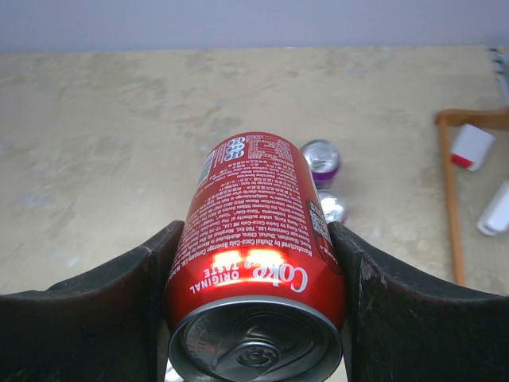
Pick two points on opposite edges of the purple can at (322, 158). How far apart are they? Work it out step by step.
Physical span ≈ 6.4 cm
Edges: (315, 140), (332, 181)
Span in pixels = sqrt((332 - 315)^2 + (181 - 140)^2) = 44 px
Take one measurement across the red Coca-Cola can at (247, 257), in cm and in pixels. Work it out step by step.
Physical span ≈ 5.6 cm
Edges: (176, 257), (334, 257)
Span in pixels = 334 - 176 = 158 px
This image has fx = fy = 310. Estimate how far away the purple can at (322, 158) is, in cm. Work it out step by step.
Depth = focal length * physical span / span in pixels = 310 * 6.4 / 44 = 45.1 cm
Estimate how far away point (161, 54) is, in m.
0.665
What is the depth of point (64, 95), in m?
0.640
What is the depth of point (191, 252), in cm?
10.4
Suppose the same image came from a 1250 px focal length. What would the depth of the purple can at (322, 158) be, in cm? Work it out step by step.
Depth = focal length * physical span / span in pixels = 1250 * 6.4 / 44 = 181.8 cm
